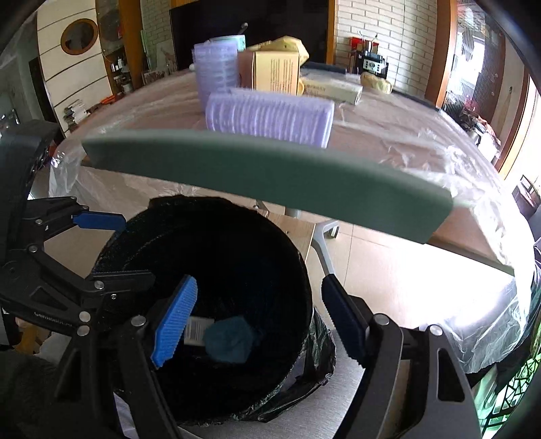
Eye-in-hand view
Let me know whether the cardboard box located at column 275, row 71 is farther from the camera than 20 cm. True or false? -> False
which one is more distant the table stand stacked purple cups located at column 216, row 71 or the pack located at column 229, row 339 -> It would be the pack.
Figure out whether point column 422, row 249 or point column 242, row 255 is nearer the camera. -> Point column 242, row 255 is closer.
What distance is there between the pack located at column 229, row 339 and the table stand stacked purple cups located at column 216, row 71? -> About 30.4 cm.
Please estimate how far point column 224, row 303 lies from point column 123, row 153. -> roughly 22.9 cm
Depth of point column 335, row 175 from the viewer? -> 9.2 cm.
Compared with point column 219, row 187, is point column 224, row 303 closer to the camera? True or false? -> False
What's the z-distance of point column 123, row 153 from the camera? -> It's about 13.1 cm away.
